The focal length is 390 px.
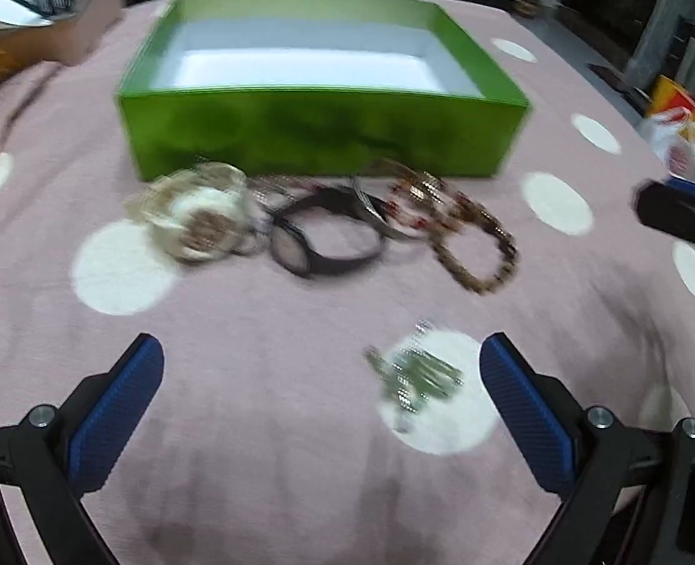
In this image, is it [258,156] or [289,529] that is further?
[258,156]

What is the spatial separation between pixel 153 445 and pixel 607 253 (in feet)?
1.133

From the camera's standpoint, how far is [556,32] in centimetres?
193.3

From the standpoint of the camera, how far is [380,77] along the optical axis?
345 mm

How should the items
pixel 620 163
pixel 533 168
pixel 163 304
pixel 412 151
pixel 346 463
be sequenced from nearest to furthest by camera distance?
pixel 346 463, pixel 163 304, pixel 412 151, pixel 533 168, pixel 620 163

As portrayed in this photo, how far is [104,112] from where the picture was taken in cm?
26.8

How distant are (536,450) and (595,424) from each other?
0.015 m

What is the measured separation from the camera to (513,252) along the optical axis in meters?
0.250

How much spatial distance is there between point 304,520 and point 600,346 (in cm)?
21.4

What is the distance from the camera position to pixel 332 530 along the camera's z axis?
153 mm

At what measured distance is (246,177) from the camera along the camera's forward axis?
0.815ft

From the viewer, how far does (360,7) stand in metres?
0.321

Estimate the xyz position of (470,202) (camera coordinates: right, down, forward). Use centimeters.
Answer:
(9.1, -5.7, 26.9)

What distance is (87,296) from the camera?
18.7 cm

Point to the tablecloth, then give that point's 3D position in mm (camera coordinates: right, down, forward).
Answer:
(295, 486), at (-22, 97, 162)

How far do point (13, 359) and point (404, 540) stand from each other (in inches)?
9.02

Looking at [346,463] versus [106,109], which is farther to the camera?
[106,109]

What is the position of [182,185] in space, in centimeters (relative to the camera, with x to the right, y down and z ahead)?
(-10.5, -6.0, 22.3)
